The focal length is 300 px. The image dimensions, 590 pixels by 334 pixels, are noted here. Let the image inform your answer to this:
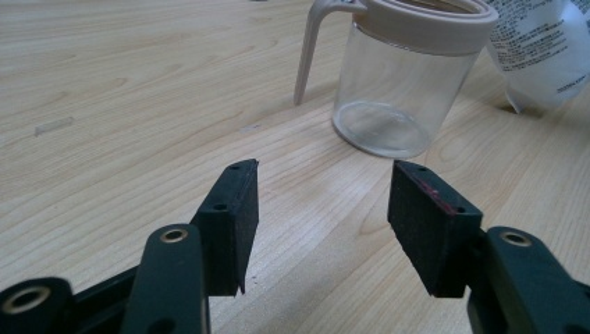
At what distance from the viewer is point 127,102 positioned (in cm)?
22.2

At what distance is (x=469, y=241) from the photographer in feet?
0.231

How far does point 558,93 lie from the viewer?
0.807 feet

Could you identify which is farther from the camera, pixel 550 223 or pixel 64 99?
pixel 64 99

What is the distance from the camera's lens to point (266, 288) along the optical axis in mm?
132

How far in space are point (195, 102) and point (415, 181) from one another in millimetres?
191

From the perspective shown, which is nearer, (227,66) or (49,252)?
(49,252)

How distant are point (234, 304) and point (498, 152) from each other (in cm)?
22.0

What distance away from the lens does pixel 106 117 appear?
0.206 m

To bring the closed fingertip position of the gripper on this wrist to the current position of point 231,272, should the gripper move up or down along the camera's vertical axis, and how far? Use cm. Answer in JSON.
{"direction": "down", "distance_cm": 2.0}

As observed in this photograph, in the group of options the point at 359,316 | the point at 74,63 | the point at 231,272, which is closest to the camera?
the point at 231,272

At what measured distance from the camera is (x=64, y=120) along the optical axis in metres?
0.199

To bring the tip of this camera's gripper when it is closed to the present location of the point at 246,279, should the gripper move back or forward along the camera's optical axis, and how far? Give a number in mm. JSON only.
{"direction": "forward", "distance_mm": 22}

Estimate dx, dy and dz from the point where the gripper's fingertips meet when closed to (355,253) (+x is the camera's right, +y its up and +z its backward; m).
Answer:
(0.020, -0.037, -0.038)

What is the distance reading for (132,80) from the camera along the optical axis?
9.68 inches

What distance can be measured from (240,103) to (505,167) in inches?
8.00

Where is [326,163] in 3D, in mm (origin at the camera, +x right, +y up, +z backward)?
(21, 2, -198)

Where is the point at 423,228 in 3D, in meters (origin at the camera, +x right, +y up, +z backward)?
(0.035, -0.017, -0.081)

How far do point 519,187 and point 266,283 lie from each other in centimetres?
18.2

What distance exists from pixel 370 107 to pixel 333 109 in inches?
1.63

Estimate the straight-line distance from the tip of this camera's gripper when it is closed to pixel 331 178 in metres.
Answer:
0.076

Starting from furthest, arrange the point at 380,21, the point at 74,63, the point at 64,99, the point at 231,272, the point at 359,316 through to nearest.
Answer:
the point at 74,63 > the point at 64,99 > the point at 380,21 > the point at 359,316 > the point at 231,272

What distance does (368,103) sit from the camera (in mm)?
191

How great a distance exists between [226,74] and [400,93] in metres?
0.159

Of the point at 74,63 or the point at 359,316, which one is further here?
the point at 74,63

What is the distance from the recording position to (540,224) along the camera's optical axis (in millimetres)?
178

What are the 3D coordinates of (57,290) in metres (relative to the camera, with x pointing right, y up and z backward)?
(-0.042, -0.022, -0.053)
